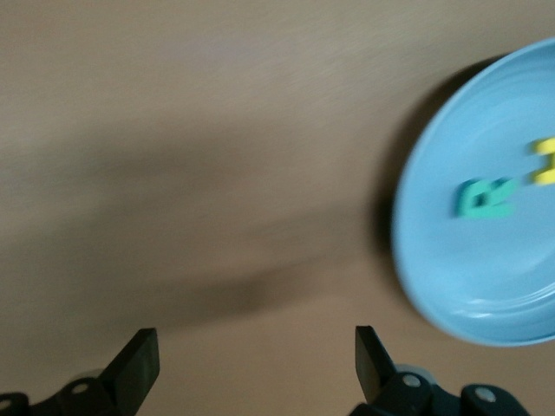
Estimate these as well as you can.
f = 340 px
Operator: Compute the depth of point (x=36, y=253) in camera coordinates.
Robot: 20.5 cm
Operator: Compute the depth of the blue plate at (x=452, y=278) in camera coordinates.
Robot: 23.5 cm
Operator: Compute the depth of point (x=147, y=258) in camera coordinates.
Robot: 21.4 cm
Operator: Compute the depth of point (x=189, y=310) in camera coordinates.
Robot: 22.6 cm
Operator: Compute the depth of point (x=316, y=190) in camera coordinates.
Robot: 21.3 cm
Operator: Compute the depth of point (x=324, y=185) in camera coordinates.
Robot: 21.3 cm
